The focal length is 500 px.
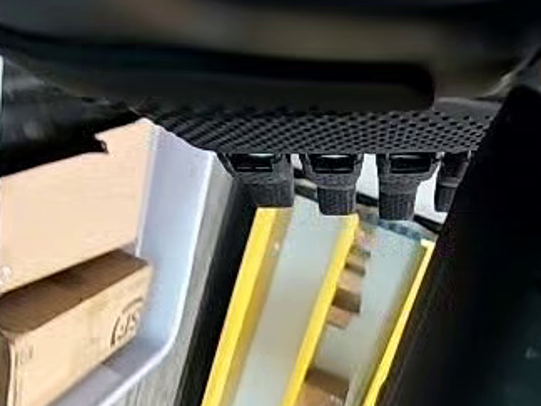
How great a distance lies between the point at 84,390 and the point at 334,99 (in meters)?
0.753

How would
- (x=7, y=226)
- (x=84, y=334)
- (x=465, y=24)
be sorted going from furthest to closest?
(x=84, y=334) → (x=7, y=226) → (x=465, y=24)

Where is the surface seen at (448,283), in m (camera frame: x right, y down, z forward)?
(0.023, 0.011, 0.063)

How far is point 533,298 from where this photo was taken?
53mm

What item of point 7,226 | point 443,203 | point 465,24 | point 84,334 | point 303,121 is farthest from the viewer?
point 84,334

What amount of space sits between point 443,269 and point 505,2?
3.3 cm

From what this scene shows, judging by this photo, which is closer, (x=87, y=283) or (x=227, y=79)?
(x=227, y=79)

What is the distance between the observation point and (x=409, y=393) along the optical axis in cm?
6.9

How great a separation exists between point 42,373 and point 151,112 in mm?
638

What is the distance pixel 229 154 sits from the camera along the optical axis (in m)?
0.116

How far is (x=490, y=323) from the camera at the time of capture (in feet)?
0.185

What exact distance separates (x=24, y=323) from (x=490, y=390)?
632 millimetres

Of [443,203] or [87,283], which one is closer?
[443,203]

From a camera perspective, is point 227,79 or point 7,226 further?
point 7,226

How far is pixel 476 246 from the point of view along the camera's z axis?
0.189ft

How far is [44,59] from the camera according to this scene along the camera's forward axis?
0.072 metres

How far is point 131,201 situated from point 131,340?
23.1 cm

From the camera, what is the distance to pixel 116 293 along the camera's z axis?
72.8 cm

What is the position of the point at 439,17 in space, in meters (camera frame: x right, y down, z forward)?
(0.019, -0.020, 0.055)

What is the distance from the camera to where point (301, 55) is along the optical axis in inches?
2.49

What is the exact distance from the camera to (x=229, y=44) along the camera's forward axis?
64 mm

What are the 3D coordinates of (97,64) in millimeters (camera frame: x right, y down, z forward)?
(-20, -17, 70)

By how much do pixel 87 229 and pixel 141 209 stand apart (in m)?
0.115
